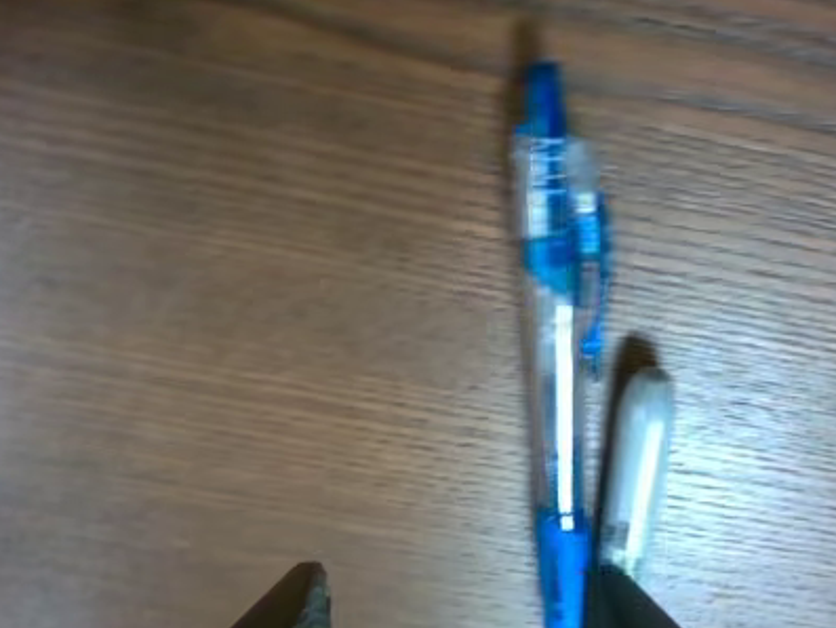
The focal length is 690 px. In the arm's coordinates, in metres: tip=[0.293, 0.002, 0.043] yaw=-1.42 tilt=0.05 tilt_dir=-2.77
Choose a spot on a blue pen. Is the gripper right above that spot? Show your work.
Blue pen: pixel (554, 390)
Going straight down, the gripper lands at: (457, 394)
Error right in the image ~ 0.020 m
Error up in the image ~ 0.003 m
Image right, in the arm's axes = (cos(yaw), sin(yaw)) = (cos(-1.42), sin(-1.42)) = (0.150, -0.989)
Image up, in the arm's axes = (-sin(yaw), cos(yaw)) = (0.989, 0.150)
Move = error right * image right + error up * image up = 0.020 * (0.150, -0.989) + 0.003 * (0.989, 0.150) = (0.006, -0.019) m
New position = tip + move = (0.293, 0.002) + (0.006, -0.019) = (0.299, -0.017) m
Length of the move = sqrt(0.006**2 + (-0.019)**2) = 0.01992 m
Lined up (within 0.02 m)? 0.01992 < 0.02, so yes
